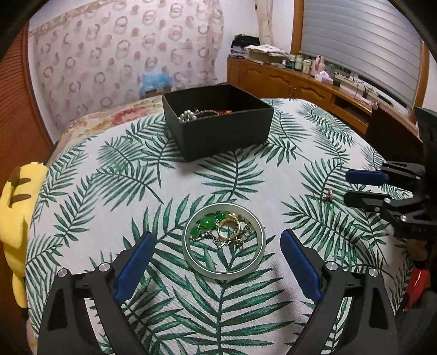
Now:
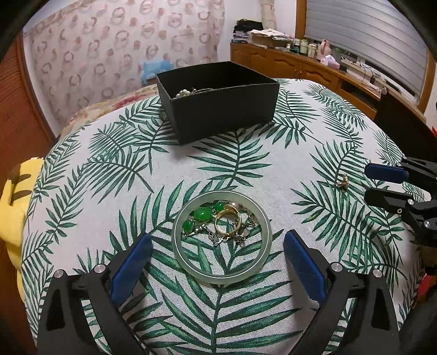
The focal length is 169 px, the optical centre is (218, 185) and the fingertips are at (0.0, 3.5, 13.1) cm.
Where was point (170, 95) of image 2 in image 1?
[178, 117]
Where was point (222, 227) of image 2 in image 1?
[223, 233]
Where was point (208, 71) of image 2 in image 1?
[211, 94]
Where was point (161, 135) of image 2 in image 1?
[167, 151]
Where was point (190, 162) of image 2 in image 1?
[195, 178]
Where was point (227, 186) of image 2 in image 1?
[227, 200]
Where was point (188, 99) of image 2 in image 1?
[195, 123]
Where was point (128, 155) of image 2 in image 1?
[137, 169]
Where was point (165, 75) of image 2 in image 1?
[172, 96]
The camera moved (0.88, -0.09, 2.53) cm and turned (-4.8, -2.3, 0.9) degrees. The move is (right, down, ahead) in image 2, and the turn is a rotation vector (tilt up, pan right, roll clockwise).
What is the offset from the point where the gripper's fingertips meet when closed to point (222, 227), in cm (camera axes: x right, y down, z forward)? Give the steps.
Match in image 1: (223, 233)
Lens distortion: small
Without the rotation = (223, 233) rotated by (4.8, 2.3, -0.9) degrees = (230, 218)
Disparity in y = 218 − 227 = -9 px, too small to triangulate
Depth ≈ 12.2 cm
Right of the camera = (x − centre x) × depth ÷ focal length = (222 − 218) × 12.2 ÷ 169 = 0.3 cm
Down from the camera = (y − centre y) × depth ÷ focal length = (227 − 185) × 12.2 ÷ 169 = 3.0 cm
Offset = (right, down, depth) − fingertips = (0.3, 3.0, 12.2) − (0.0, 3.5, 13.1) = (0.3, -0.5, -0.9) cm
If I closed now, would that point be between the fingertips? yes
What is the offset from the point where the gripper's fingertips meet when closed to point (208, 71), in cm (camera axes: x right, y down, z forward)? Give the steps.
Match in image 1: (211, 94)
Lens distortion: too large to triangulate
Depth ≈ 22.7 cm
Right of the camera ≈ -1.6 cm
Down from the camera ≈ -18.5 cm
Offset = (right, down, depth) − fingertips = (-1.6, -18.5, 22.7) − (0.0, 3.5, 13.1) = (-1.6, -22.0, 9.6) cm
If I closed now, would that point be between the fingertips? no
